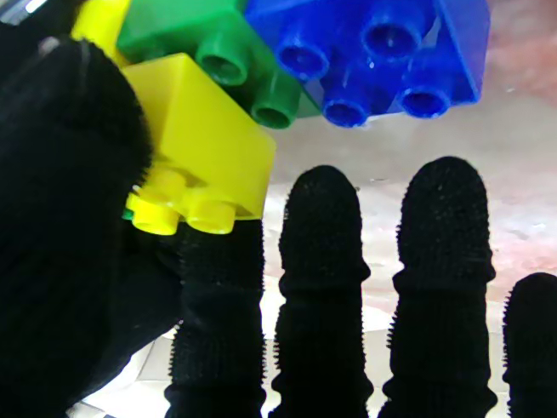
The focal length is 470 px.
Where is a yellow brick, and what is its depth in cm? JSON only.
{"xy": [207, 180], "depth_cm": 9.0}
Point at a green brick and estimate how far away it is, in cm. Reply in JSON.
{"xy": [184, 16], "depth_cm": 8.2}
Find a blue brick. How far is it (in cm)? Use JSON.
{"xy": [370, 16], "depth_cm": 6.9}
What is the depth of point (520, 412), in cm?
11.5
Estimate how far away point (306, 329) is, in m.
0.119
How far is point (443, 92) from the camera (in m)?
0.080
